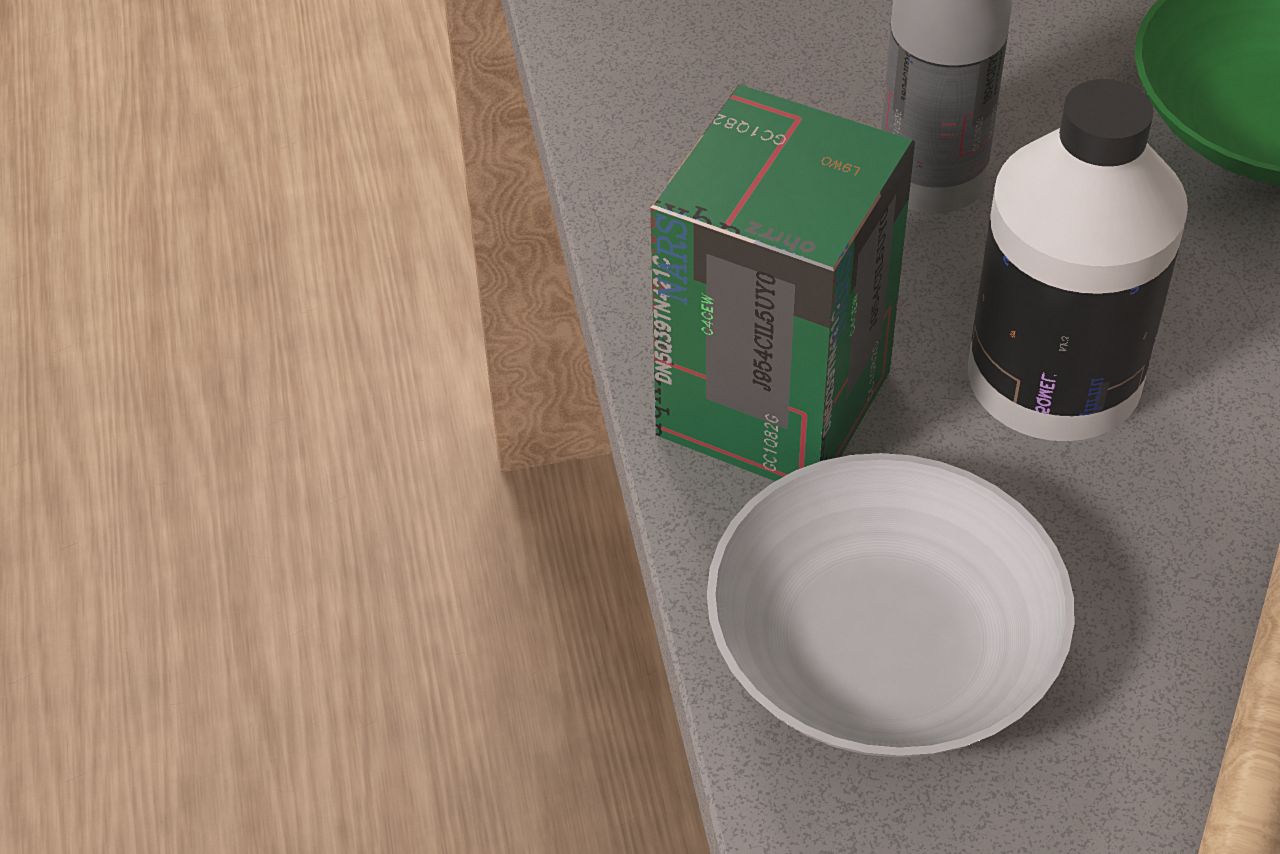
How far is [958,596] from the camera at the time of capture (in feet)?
2.452

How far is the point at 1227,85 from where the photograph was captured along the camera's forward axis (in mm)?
916

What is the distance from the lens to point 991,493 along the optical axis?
0.746 meters

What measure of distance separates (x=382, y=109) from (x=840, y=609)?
133.5 cm

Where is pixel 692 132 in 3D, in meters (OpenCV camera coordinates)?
(0.023, -0.128, 0.910)

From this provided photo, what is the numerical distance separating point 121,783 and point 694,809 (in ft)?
1.378

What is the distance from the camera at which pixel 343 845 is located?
1493 millimetres

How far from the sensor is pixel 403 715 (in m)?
1.561

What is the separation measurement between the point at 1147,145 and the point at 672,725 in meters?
0.895

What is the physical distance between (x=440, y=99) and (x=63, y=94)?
1.198ft

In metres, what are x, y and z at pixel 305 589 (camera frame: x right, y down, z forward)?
(-0.262, 0.127, 1.636)

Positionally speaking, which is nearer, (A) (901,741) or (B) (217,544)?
(A) (901,741)

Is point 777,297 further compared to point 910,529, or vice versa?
point 910,529

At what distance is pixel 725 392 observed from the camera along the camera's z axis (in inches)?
29.97

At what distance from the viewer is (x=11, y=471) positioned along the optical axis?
1717 millimetres

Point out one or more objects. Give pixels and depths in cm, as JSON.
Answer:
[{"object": "bowl", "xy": [890, 604], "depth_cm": 74.6}, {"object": "bottle", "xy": [1076, 269], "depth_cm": 72.5}]

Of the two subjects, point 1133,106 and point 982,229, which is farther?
point 982,229

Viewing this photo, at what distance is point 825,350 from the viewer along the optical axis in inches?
28.24
